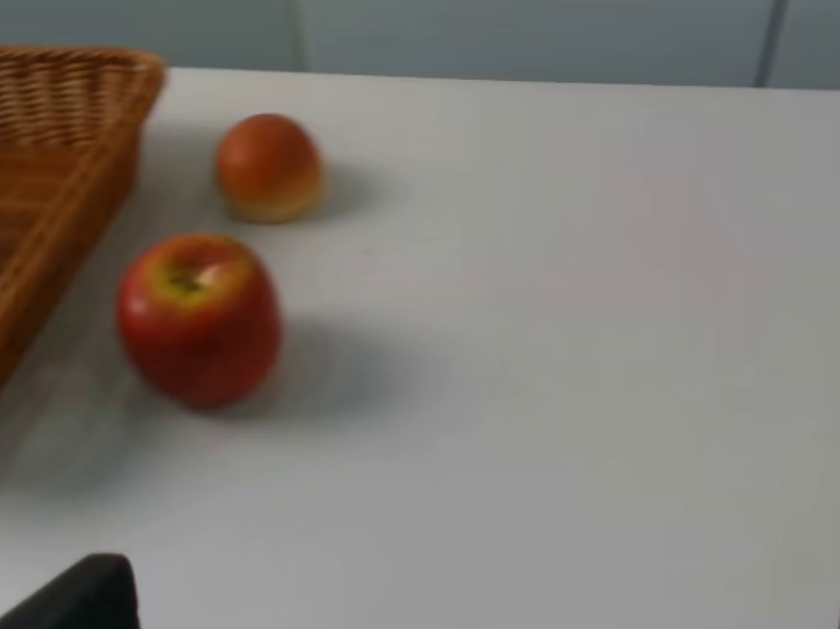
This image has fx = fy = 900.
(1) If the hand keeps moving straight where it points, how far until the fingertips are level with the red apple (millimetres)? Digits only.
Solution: 300
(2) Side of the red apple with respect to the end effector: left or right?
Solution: left
